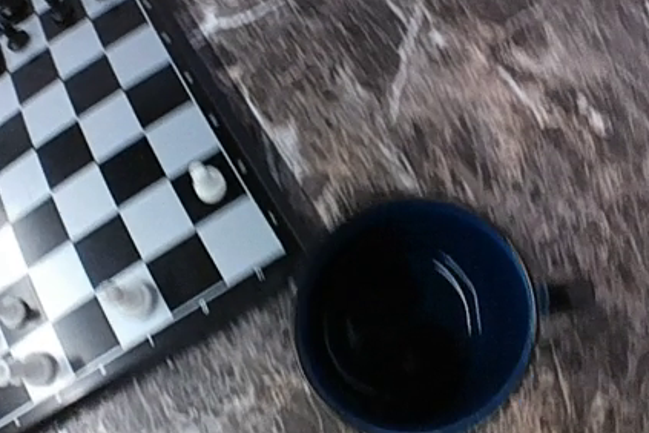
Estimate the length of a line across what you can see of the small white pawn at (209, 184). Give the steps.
Real size ≈ 2.0 cm
Edges: (203, 165), (215, 203)
Size in pixels = √((215 - 203)² + (203 - 165)²) = 40 px
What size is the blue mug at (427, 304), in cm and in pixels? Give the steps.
Real size ≈ 8.6 cm
Edges: (336, 412), (493, 228)
Size in pixels = √((493 - 336)² + (412 - 228)²) = 242 px
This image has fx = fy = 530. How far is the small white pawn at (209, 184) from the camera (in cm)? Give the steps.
Depth = focal length × real size / size in pixels = 530 × 2.0 / 40 = 26.5 cm
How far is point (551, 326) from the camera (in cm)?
25.9
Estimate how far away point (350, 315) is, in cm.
25.1
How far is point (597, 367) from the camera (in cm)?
25.2
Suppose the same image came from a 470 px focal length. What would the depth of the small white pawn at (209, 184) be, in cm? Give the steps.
Depth = focal length × real size / size in pixels = 470 × 2.0 / 40 = 23.5 cm
